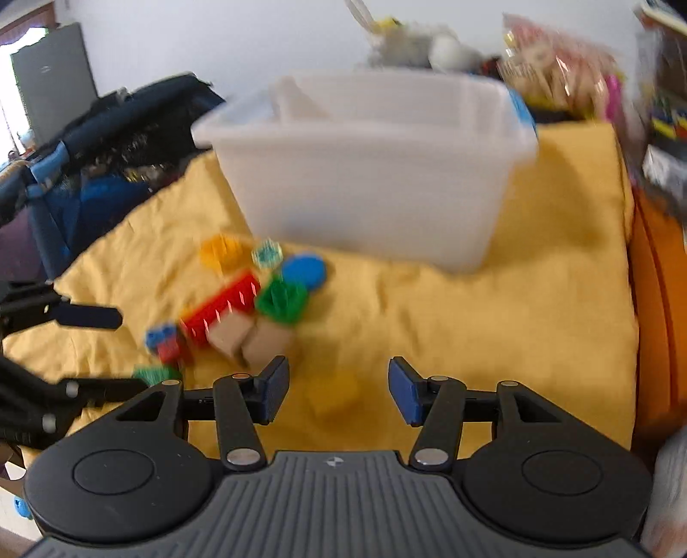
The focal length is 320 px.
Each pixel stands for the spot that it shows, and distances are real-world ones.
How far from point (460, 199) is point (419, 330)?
9.8cm

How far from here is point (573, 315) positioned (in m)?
0.212

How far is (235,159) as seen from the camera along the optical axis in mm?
241

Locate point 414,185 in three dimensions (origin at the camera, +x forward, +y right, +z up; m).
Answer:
(0.209, 0.051, 0.071)

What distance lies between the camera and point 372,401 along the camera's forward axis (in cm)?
19.6

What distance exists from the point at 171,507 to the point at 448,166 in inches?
8.28

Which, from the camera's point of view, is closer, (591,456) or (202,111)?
(591,456)

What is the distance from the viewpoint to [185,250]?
0.313 meters

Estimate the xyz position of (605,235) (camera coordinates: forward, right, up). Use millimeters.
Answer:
(255, 286, 57)

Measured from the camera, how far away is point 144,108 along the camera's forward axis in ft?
1.537

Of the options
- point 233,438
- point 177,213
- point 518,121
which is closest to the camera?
point 233,438

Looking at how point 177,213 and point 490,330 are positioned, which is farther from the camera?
point 177,213

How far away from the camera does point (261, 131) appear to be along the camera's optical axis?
20.0cm

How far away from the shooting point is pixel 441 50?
455 millimetres

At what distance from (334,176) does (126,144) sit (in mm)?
1065

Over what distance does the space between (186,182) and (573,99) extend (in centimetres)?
60.9

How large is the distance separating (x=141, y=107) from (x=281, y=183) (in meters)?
0.485

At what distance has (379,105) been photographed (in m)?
0.310

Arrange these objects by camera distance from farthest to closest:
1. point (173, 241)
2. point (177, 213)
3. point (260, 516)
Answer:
point (177, 213) → point (173, 241) → point (260, 516)

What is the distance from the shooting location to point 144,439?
0.053 meters

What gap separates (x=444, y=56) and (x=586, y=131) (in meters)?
0.316

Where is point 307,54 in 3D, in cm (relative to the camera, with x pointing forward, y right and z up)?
(71.2, -9.3, 65.3)

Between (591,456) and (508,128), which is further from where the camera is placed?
(508,128)
